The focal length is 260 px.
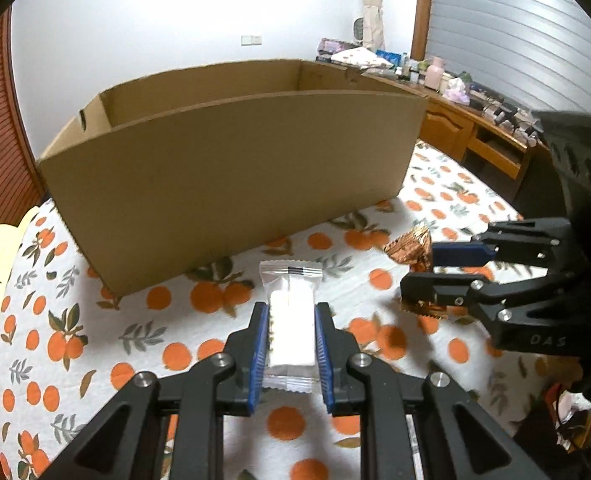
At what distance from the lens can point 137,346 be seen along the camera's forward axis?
0.140 metres

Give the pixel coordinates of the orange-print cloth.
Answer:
(64, 343)

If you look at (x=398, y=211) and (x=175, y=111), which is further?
(x=398, y=211)

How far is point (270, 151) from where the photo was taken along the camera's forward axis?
0.154 m

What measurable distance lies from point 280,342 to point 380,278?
4.68 inches

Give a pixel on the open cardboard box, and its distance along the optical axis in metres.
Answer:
[228, 166], 0.146 metres

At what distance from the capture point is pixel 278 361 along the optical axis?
0.324 feet

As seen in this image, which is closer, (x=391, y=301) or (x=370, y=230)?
(x=391, y=301)

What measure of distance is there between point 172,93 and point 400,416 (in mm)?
377

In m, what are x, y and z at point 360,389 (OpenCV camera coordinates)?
(0.020, 0.046, 0.068)

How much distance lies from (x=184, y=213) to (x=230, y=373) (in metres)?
0.109

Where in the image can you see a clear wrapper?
(290, 326)

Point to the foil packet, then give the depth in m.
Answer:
(411, 244), 0.159 m

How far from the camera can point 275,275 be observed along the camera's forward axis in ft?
0.444

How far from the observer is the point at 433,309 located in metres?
0.143

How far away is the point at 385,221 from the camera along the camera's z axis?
0.249 meters

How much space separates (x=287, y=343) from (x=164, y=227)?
10.5 centimetres

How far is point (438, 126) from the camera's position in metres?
1.187

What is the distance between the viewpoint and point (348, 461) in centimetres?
10.1

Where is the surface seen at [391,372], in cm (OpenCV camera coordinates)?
(3.0, 4.1, 6.9)

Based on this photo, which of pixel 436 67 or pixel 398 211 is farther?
pixel 436 67
